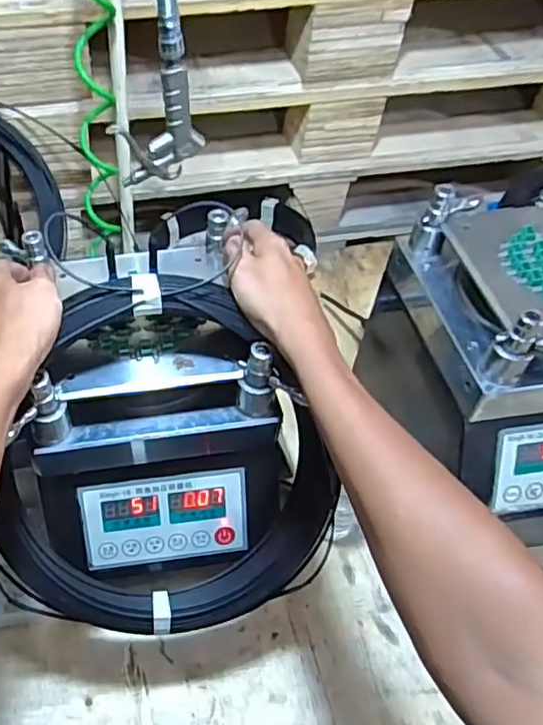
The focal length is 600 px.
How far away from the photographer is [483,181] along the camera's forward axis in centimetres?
128.7

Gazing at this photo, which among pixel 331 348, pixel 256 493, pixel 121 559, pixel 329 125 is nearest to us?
pixel 331 348

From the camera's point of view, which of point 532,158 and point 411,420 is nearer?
point 411,420

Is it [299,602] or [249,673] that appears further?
[299,602]

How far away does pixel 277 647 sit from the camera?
23.85 inches

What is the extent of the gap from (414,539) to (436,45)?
952mm

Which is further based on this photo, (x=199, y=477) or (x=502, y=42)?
(x=502, y=42)

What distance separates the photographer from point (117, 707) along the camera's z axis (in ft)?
1.765

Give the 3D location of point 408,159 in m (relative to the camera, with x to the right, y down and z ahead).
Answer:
(0.209, -0.316, 1.122)

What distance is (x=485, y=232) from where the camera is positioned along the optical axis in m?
0.647

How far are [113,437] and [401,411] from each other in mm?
353

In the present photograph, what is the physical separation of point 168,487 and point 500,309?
326 millimetres

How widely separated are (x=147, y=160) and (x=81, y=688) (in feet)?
1.848

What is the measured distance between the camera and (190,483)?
53.8cm

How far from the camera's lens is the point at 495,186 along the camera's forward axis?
1.268m

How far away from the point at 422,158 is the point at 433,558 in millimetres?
918

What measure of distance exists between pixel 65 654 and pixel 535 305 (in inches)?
21.80

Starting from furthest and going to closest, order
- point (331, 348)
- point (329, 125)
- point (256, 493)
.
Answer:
point (329, 125) → point (256, 493) → point (331, 348)

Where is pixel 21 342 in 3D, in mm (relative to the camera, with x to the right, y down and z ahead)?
(-176, -12, 405)

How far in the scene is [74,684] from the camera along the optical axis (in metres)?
0.544

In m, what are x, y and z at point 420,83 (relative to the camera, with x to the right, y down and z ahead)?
(0.204, -0.396, 1.032)

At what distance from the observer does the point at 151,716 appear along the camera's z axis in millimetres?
538

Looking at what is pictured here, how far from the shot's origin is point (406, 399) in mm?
701
